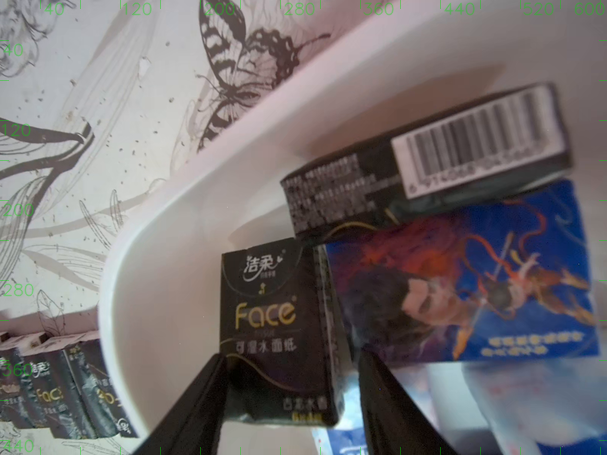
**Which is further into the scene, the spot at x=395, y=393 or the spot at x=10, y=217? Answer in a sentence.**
Measured from the camera, the farther of the spot at x=395, y=393 and the spot at x=10, y=217 is the spot at x=10, y=217.

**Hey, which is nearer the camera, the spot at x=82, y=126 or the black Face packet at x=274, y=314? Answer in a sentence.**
In the depth comparison of the spot at x=82, y=126 and the black Face packet at x=274, y=314, the closer one is the black Face packet at x=274, y=314.

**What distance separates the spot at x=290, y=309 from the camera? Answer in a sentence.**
The spot at x=290, y=309 lies at roughly 0.092 m from the camera.

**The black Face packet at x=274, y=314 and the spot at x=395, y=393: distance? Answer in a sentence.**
The estimated distance from the spot at x=395, y=393 to the black Face packet at x=274, y=314 is 0.044 m.

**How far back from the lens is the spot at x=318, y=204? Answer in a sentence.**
From the look of it, the spot at x=318, y=204 is 0.070 m from the camera.

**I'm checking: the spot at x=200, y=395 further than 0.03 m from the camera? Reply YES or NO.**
YES

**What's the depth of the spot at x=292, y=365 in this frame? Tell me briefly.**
The spot at x=292, y=365 is at a depth of 0.089 m.

